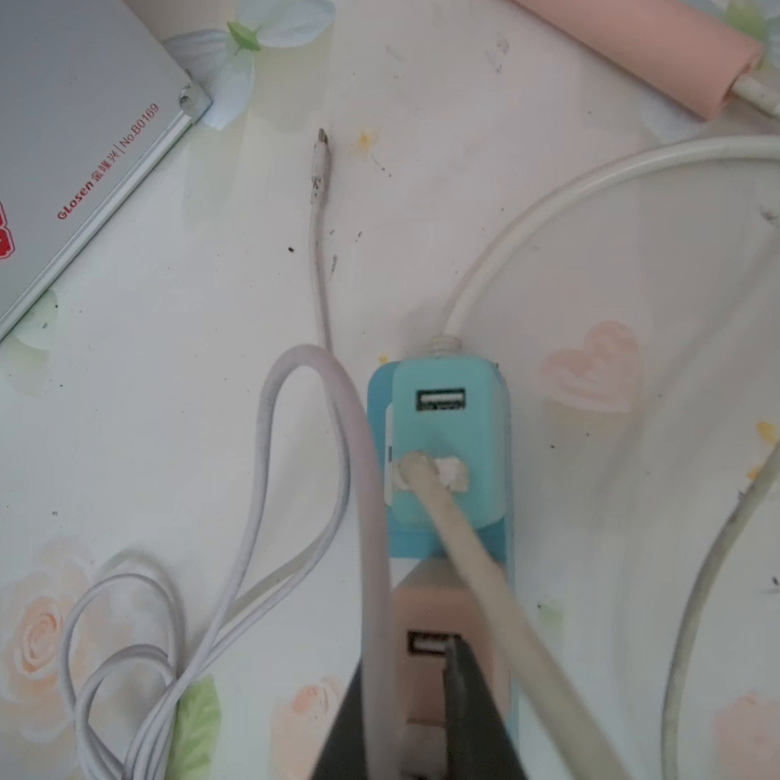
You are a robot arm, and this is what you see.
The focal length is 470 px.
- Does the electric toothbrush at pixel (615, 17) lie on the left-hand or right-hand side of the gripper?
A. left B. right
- B. right
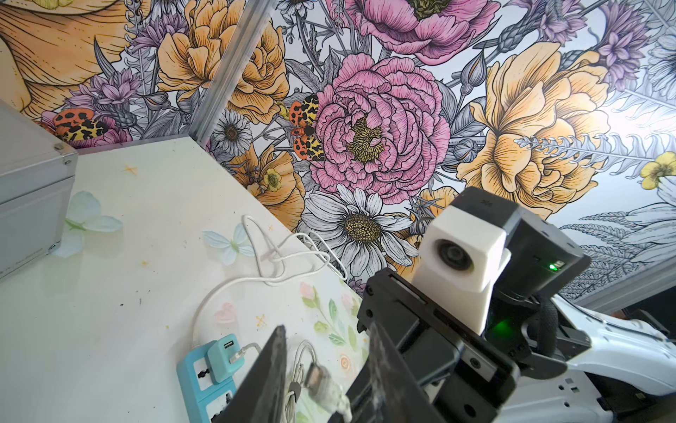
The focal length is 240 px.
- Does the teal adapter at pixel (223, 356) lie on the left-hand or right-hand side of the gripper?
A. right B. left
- B. left
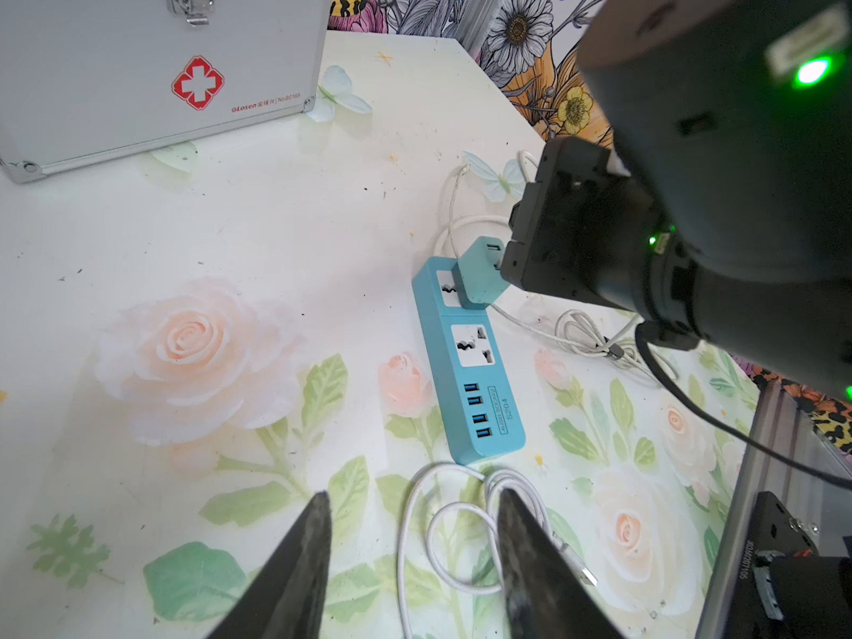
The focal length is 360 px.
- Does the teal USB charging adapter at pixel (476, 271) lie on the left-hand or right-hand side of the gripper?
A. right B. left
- A. right
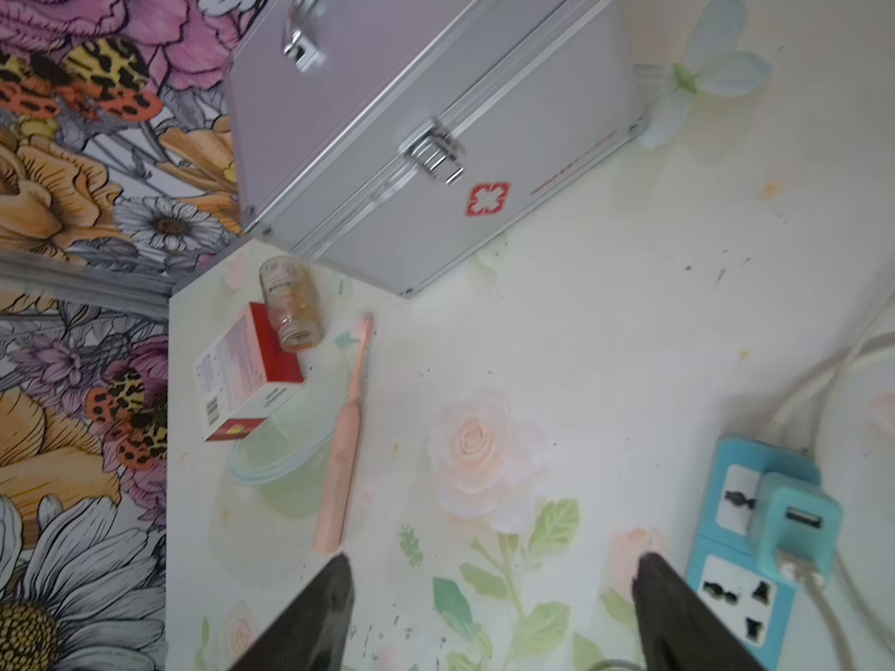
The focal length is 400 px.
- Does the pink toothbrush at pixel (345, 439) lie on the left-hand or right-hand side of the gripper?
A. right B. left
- B. left
